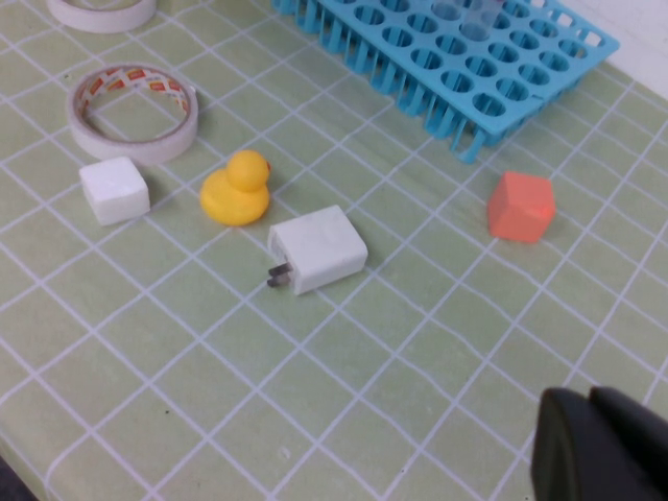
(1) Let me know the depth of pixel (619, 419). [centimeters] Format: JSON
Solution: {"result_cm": 9.8}
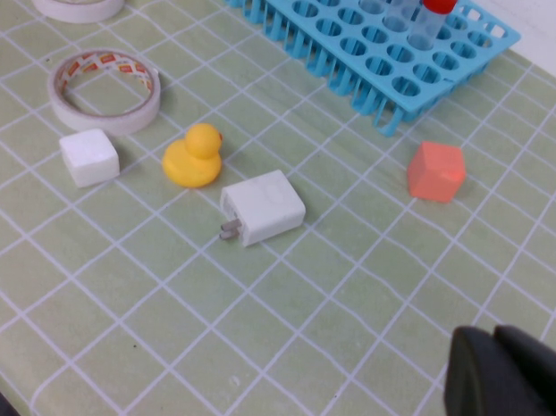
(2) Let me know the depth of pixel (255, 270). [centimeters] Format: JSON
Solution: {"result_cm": 41.6}
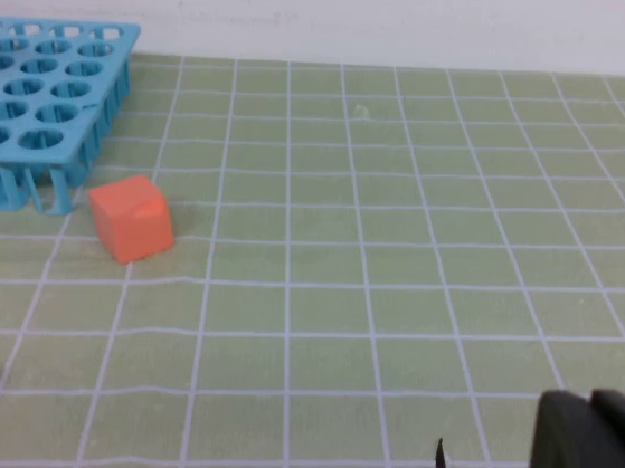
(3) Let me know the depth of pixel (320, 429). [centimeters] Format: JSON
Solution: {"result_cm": 33.6}
